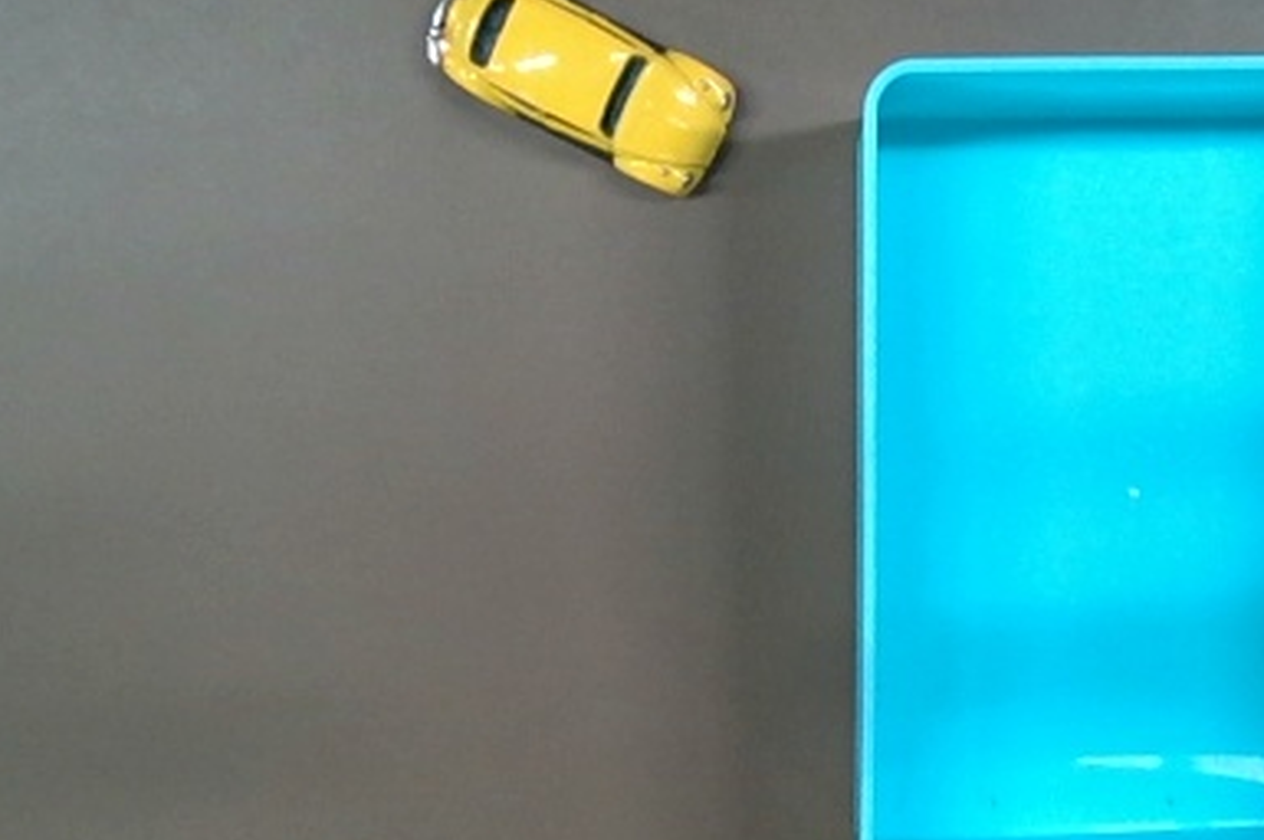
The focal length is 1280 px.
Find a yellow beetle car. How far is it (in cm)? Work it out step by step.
Position in the image: (576, 80)
Edge pixels: (442, 6), (723, 149)
Size in the image = √((723 − 442)² + (149 − 6)²) = 315 px
Physical size ≈ 11.2 cm
Depth = focal length × physical size ÷ size in the image = 1280 × 11.2 ÷ 315 = 45.5 cm
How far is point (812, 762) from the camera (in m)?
0.540
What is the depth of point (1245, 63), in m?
0.378
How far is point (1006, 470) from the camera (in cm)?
51.2
